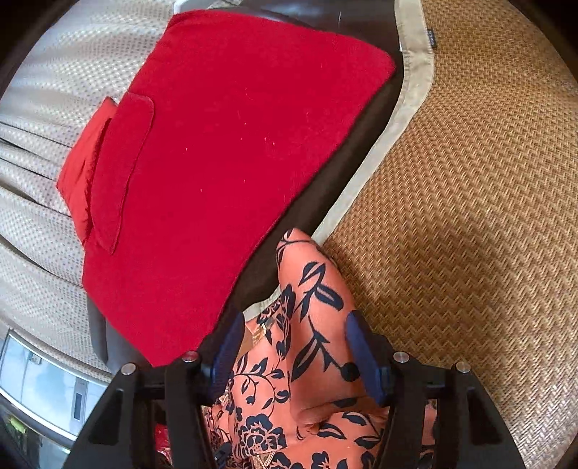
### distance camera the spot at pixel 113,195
389 millimeters

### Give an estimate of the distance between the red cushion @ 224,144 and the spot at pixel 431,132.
293 millimeters

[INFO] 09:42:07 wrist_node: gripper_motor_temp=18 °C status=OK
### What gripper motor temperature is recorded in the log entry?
The recorded gripper motor temperature is 18 °C.

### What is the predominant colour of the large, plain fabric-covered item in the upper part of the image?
Red

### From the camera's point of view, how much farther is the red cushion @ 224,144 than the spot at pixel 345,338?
206 millimeters

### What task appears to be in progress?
Handling a floral-patterned cloth

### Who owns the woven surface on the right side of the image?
The photo cannot show its owner

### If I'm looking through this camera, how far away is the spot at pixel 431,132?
166 millimeters

